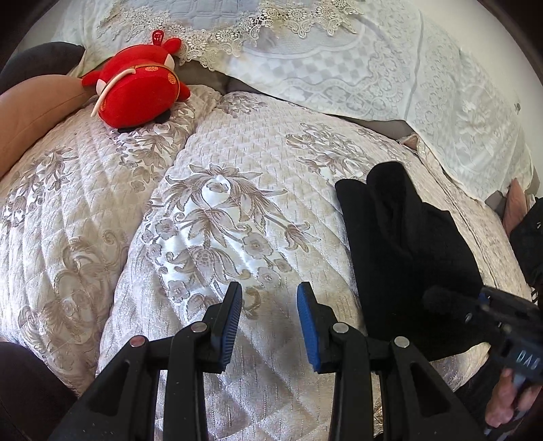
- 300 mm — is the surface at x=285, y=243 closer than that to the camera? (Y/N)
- Y.
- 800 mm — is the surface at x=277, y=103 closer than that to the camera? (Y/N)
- Y.
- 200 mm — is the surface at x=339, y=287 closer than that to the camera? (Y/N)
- Y.
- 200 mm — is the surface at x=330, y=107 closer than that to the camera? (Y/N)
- N.
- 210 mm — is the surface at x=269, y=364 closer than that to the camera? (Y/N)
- Y.
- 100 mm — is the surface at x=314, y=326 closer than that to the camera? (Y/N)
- Y.
